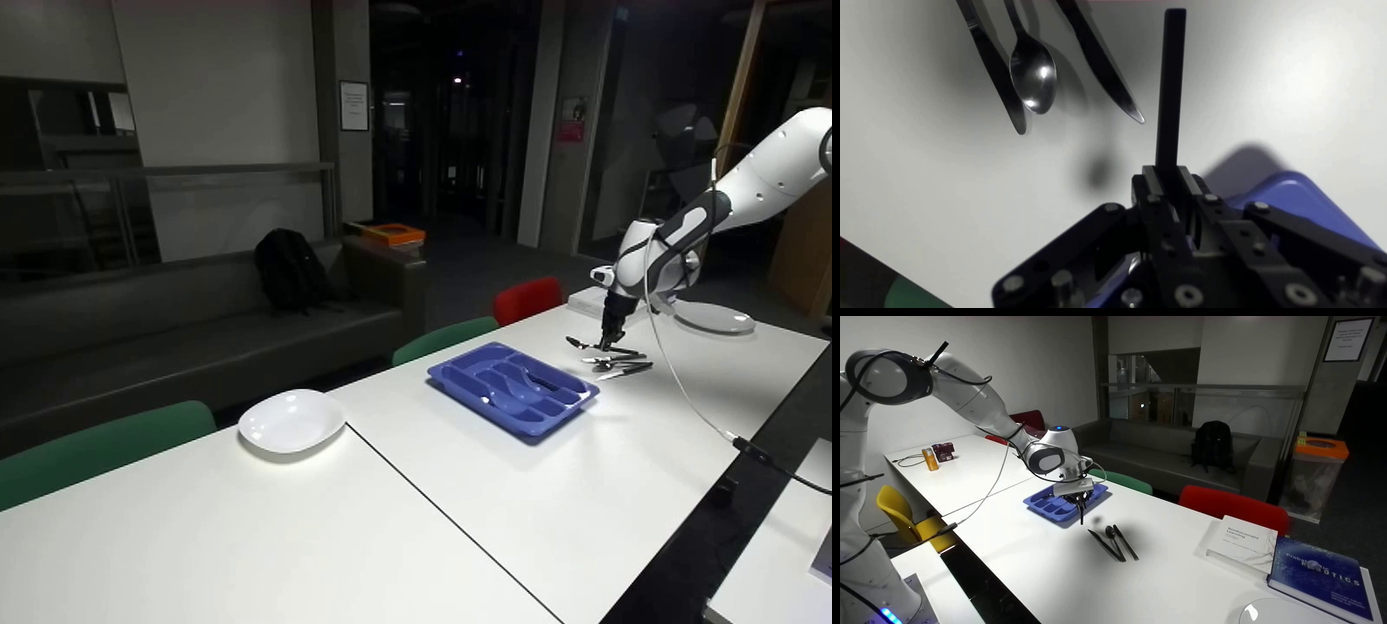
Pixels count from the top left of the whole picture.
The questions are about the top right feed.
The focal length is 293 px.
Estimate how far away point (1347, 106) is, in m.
0.236
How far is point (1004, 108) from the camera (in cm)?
27.4
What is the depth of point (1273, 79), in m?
0.233
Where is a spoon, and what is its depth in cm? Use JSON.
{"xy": [1034, 71], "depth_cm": 23.9}
